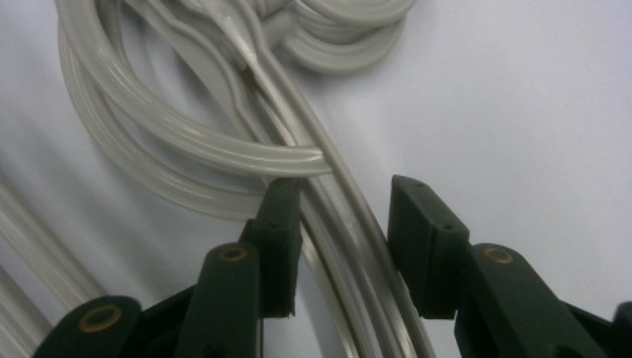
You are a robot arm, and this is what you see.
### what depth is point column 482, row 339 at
about 6.3 centimetres

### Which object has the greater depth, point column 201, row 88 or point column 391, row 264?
point column 201, row 88

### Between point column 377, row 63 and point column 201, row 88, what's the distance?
about 7.7 centimetres

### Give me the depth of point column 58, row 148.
about 12.6 centimetres

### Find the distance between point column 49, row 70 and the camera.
about 13.0 centimetres

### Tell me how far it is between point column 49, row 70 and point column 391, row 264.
about 15.0 centimetres

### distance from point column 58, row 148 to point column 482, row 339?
about 15.4 centimetres

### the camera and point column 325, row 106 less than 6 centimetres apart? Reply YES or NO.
NO

